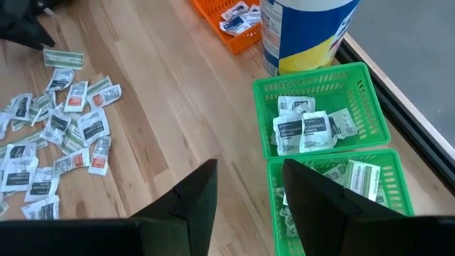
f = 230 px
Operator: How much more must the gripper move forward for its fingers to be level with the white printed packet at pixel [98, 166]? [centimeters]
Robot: Projected onto the approach axis, the distance from the fingertips to the white printed packet at pixel [98, 166] comes to 22.9 cm.
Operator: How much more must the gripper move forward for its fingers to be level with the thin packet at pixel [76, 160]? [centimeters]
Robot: Projected onto the approach axis, the distance from the fingertips to the thin packet at pixel [76, 160] comes to 23.8 cm.
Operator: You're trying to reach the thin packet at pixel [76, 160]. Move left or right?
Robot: Compared with the jaws, the thin packet at pixel [76, 160] is off to the left.
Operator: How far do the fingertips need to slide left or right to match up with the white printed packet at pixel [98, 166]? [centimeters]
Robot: The lateral move that lines the hand up with the white printed packet at pixel [98, 166] is 22.8 cm to the left.
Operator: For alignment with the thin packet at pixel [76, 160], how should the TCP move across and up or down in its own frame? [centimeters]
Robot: In the gripper's own frame, pointing the fingers straight at the thin packet at pixel [76, 160] calls for a shift of 26.9 cm to the left and 12.9 cm down.
